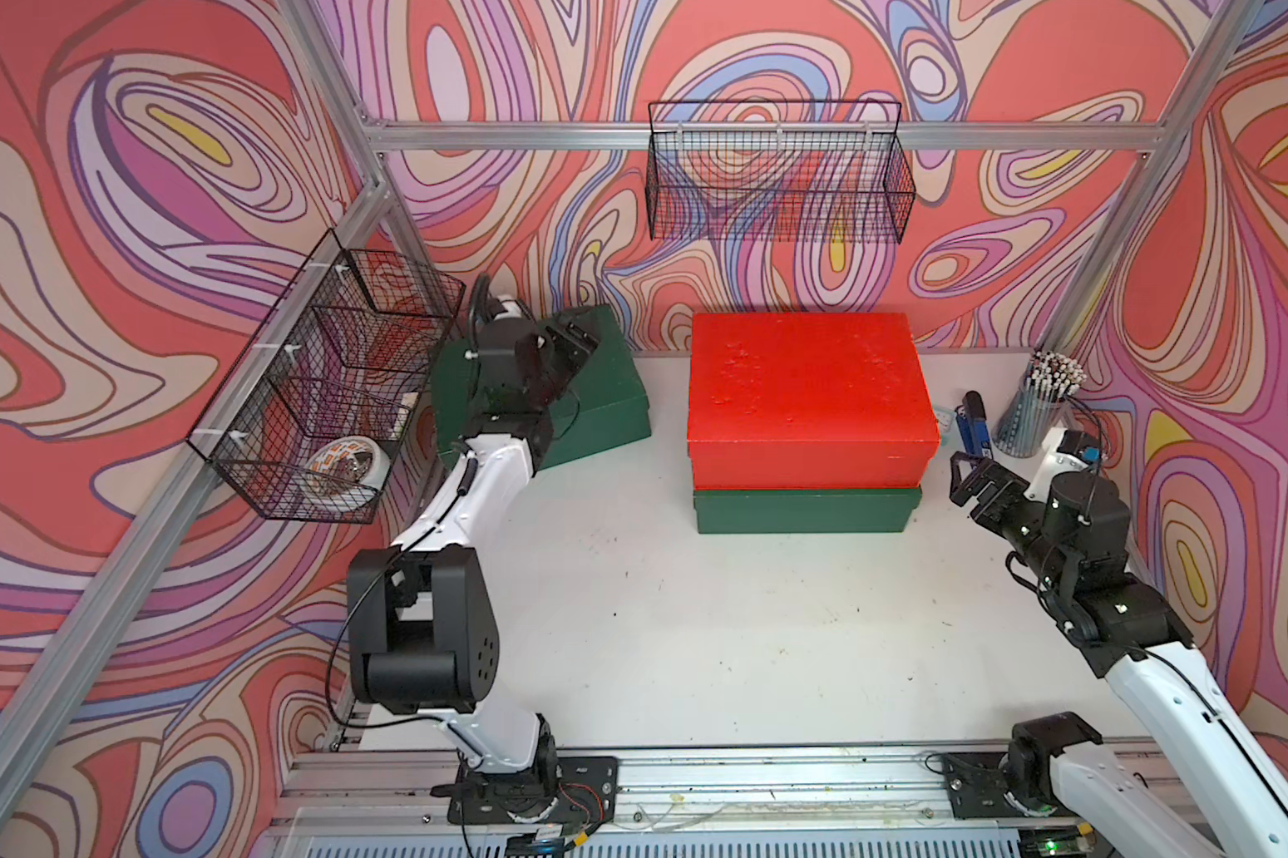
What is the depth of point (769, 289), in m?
1.161
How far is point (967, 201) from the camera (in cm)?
102.1
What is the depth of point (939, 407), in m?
1.112
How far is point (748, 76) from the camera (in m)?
0.876
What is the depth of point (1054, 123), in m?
0.924
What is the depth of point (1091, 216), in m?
1.040
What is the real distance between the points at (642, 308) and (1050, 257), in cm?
76.1
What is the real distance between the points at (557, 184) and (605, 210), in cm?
8.6
